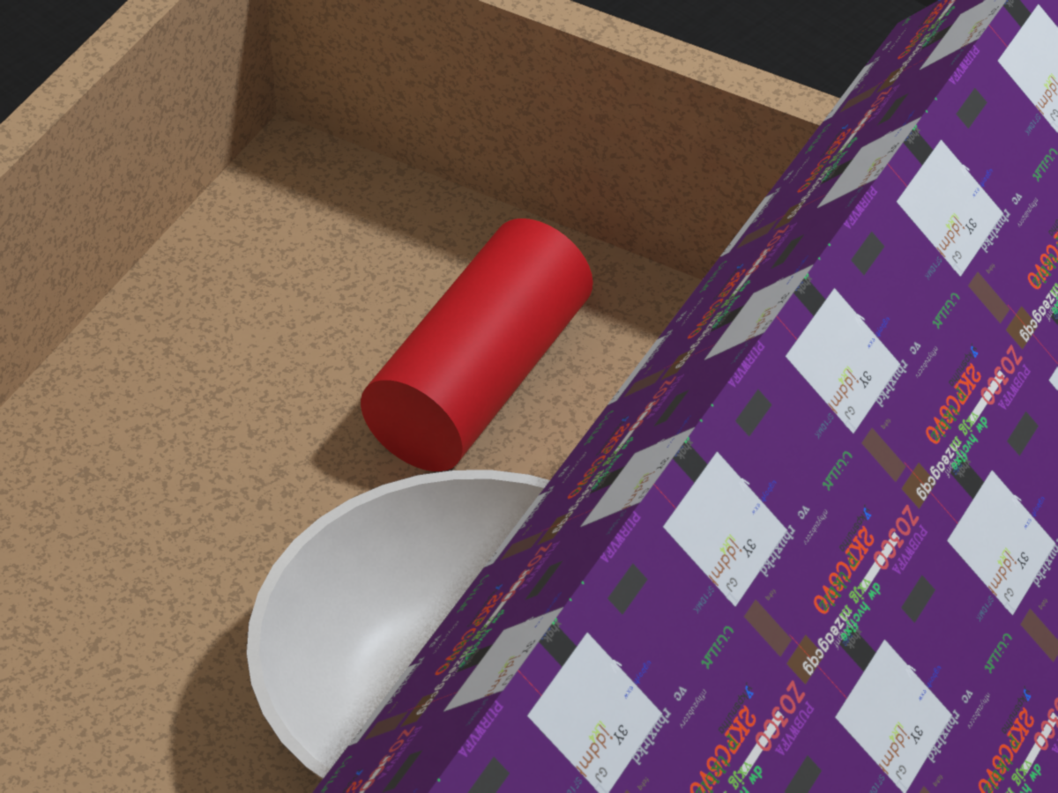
Question: The cylinder located at (477, 344) is less than 1700 mm from camera, true?
Answer: Yep.

Question: distance from the point at (408, 511) to the cylinder located at (477, 344)?
Answer: About 56 mm.

Question: Estimate depth: the point at (435, 23).
Answer: About 866 mm.

Question: Tell me how far into the scene the point at (300, 332) sits, measured from the camera.
Answer: About 865 mm.

Question: How far is the point at (618, 375) to the point at (351, 306)?
Answer: About 79 mm.

